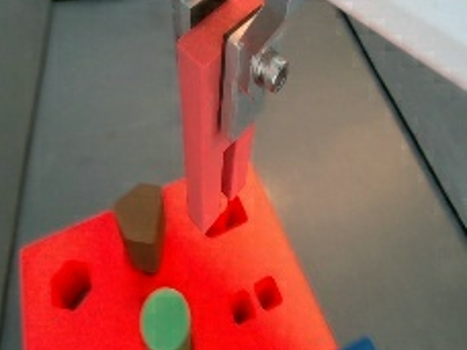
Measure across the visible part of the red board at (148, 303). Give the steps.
True size ≈ 24.3 cm
Edge pixels: (23, 308), (313, 297)
Size in the image = √((313 − 23)² + (308 − 297)²) = 290 px
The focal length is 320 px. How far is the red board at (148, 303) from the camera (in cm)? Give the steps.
Distance from the camera = focal length × true size / size in the image = 320 × 24.3 / 290 = 26.8 cm
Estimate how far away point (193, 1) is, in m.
0.12
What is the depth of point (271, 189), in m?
0.38
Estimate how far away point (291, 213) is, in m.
0.36
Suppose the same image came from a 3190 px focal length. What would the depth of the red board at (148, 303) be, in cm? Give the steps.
Distance from the camera = focal length × true size / size in the image = 3190 × 24.3 / 290 = 267.3 cm
